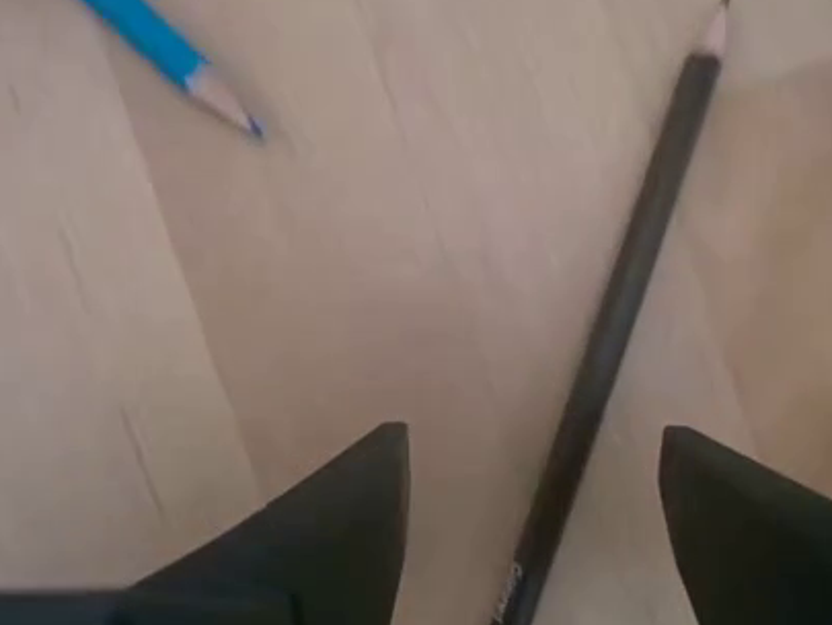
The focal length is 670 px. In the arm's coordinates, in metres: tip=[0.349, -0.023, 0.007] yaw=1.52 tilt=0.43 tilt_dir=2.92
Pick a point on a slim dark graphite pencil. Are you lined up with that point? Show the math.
Slim dark graphite pencil: at (615, 356)
Going straight down, the gripper lands at: (527, 456)
Gap right in the picture ≈ 0.017 m
Gap up in the picture ≈ 0.019 m
Picture right, in the arm's axes = (cos(yaw), sin(yaw)) = (cos(1.52), sin(1.52)) = (0.051, 0.999)
Picture up, in the arm's axes = (-sin(yaw), cos(yaw)) = (-0.999, 0.051)
Move = gap right · picture right + gap up · picture up = 0.017 · (0.051, 0.999) + 0.019 · (-0.999, 0.051) = (-0.018, 0.018) m
Goal = tip + move = (0.349, -0.023) + (-0.018, 0.018) = (0.331, -0.005) m
Distance to move = √((-0.018)² + 0.018²) = 0.025 m
Lined up (within 0.02 m)? 0.025 ≥ 0.02, so no
